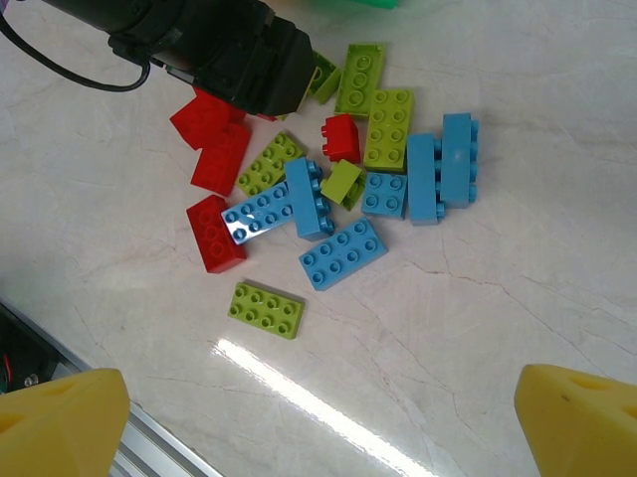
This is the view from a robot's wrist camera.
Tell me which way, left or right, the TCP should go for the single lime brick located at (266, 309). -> left
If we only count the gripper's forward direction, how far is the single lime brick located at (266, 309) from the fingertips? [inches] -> 8.0
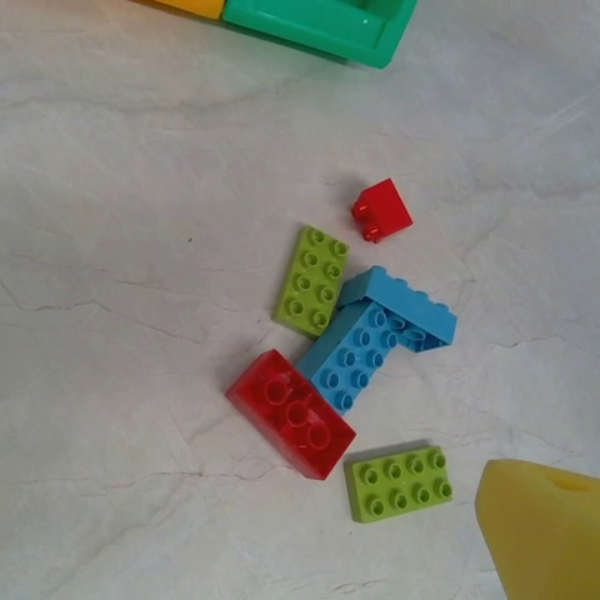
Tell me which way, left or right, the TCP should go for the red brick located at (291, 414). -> right
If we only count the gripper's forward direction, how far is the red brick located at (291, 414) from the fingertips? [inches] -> 5.3
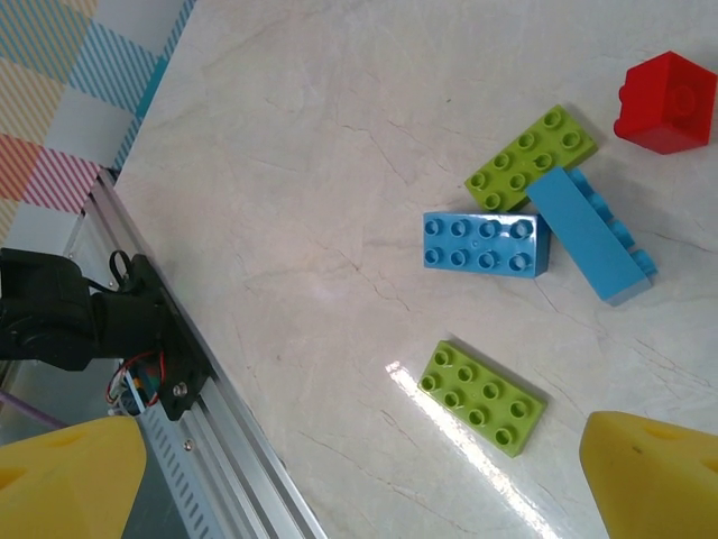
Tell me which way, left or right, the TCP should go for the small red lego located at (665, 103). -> right
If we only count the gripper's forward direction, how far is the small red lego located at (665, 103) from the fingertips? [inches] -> 4.9
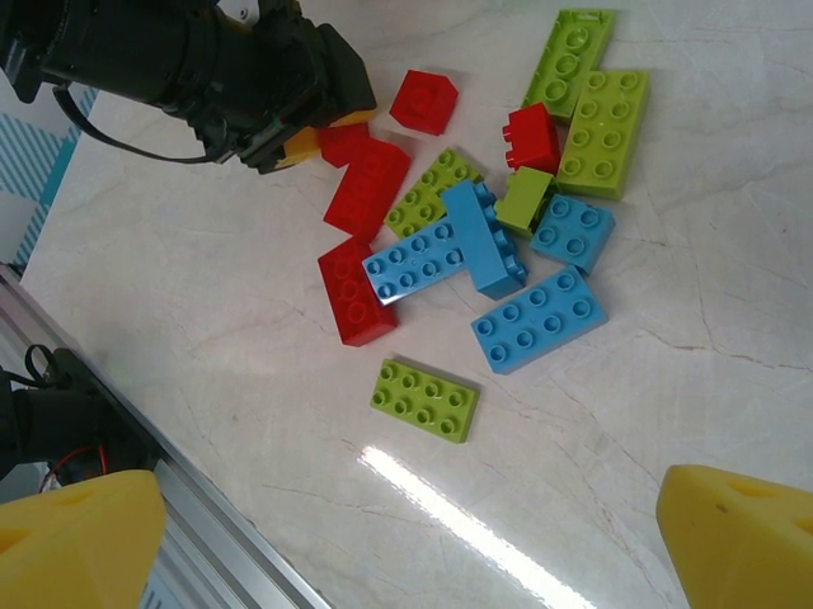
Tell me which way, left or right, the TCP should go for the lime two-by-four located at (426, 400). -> right
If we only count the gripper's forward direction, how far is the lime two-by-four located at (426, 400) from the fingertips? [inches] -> 6.8
